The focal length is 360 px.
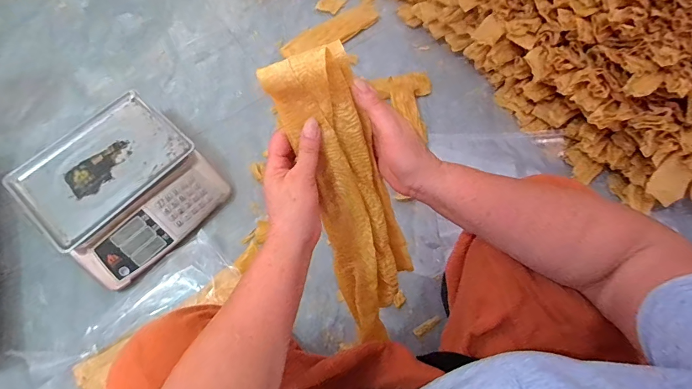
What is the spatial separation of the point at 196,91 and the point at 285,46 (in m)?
0.29

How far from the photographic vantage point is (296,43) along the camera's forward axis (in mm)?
1065

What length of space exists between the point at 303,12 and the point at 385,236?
0.95 metres

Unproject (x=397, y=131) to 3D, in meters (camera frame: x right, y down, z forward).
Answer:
(0.050, -0.061, 0.351)

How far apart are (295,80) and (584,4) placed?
84.3 centimetres

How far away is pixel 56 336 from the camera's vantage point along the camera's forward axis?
78.8 cm

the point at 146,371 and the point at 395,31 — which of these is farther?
the point at 395,31

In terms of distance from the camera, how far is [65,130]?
0.97 m

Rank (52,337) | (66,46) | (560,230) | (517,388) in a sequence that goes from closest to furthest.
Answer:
(517,388) → (560,230) → (52,337) → (66,46)

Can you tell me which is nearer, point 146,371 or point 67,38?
point 146,371

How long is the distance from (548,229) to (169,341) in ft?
1.26

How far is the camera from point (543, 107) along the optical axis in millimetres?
959

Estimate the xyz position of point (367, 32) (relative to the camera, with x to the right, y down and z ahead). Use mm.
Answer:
(67, -503, 1131)

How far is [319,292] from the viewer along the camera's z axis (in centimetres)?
81.6

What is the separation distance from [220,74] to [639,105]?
1.06 meters

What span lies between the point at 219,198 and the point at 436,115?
2.001 feet

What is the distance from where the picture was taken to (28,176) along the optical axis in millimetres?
788

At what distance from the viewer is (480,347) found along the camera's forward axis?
442 millimetres

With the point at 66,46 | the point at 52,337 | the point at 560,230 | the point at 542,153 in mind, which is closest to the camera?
the point at 560,230

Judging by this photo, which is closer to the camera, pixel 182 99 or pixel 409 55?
pixel 182 99

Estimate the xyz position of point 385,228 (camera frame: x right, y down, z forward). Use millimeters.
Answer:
(48, 42, 449)

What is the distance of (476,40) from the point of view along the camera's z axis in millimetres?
1003

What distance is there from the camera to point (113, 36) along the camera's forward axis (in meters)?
1.07
